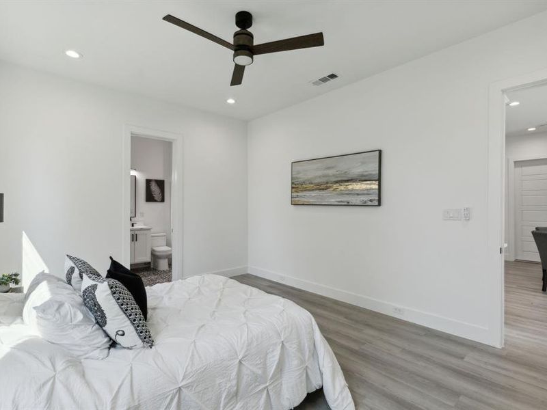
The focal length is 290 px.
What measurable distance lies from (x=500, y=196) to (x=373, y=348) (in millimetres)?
1843

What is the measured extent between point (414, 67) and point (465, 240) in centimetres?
197

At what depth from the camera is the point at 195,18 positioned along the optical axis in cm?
253

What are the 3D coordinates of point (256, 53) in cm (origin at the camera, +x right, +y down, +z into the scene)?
(-15, -129, 246)

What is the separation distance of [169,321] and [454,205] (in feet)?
9.55

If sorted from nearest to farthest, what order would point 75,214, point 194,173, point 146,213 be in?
1. point 75,214
2. point 194,173
3. point 146,213

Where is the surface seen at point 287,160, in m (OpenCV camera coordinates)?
(0.22, -0.74, 4.83)

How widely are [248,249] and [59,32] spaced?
412 centimetres

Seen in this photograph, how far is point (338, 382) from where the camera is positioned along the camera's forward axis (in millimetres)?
1883

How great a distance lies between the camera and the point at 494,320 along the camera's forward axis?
2.79m

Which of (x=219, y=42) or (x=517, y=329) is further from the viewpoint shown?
(x=517, y=329)

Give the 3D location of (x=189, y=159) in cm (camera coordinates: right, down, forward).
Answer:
(-139, -75, 472)

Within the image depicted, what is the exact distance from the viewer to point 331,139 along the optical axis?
4198 millimetres

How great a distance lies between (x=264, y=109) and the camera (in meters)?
4.91

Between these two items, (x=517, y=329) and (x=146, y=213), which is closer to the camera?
(x=517, y=329)

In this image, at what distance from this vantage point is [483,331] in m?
2.85

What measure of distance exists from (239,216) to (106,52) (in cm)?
325

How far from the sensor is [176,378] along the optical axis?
139 centimetres

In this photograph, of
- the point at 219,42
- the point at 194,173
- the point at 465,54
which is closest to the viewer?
the point at 219,42

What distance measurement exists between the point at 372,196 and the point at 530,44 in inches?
76.9

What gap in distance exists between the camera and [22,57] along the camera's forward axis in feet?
10.0

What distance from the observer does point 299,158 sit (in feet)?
15.2

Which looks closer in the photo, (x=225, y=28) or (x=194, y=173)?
(x=225, y=28)
